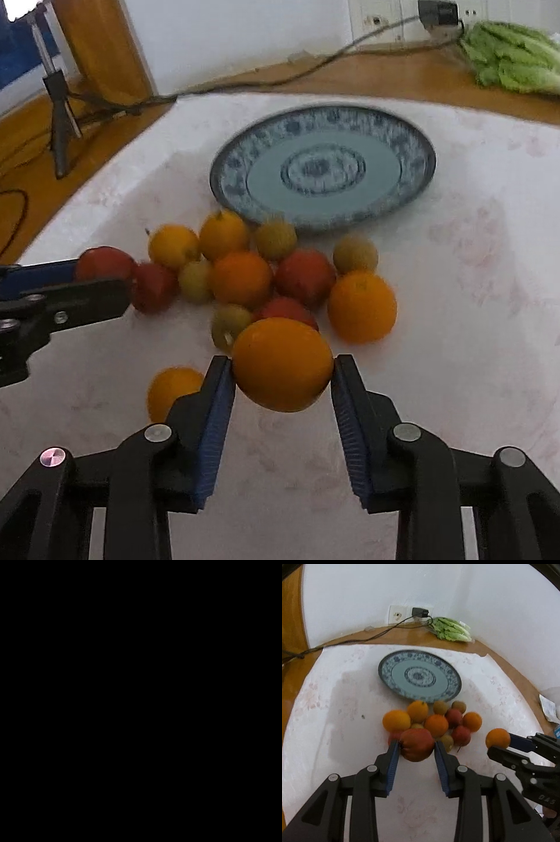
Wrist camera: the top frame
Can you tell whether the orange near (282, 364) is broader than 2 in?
no

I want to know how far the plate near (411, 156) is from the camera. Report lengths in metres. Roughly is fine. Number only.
0.26

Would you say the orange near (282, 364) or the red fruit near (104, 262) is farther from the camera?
red fruit

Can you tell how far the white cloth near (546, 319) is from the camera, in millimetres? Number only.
163

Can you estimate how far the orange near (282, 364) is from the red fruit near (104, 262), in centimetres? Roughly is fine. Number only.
10

